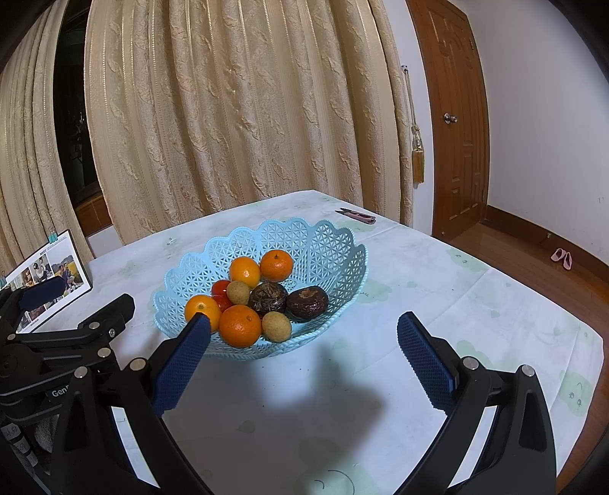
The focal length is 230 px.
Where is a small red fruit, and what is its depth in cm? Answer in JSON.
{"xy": [219, 288], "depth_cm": 24.9}
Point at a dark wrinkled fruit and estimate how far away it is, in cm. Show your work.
Position in the image: (307, 303)
Edges: (290, 311), (326, 293)
Size in the image = sqrt((326 - 290)^2 + (311 - 293)^2) = 40 px
Actual size: about 3.6 cm
Distance from the camera = focal length * actual size / size in the image = 230 * 3.6 / 40 = 20.7 cm
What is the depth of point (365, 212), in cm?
43.5
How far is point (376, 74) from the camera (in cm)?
69.4
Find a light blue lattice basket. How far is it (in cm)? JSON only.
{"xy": [328, 260], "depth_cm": 26.4}
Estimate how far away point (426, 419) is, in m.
0.111
